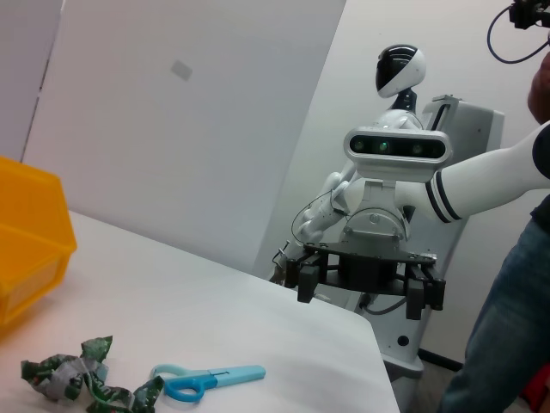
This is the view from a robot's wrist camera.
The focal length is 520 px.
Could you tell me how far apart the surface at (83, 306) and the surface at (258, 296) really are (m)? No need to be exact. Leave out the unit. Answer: 0.26
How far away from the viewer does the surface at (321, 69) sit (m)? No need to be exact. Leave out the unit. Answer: 0.79
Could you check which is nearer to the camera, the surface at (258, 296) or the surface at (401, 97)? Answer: surface at (258, 296)
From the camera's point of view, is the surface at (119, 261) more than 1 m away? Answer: No.
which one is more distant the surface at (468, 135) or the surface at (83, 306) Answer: surface at (468, 135)
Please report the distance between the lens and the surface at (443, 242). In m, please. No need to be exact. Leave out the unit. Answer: 2.00
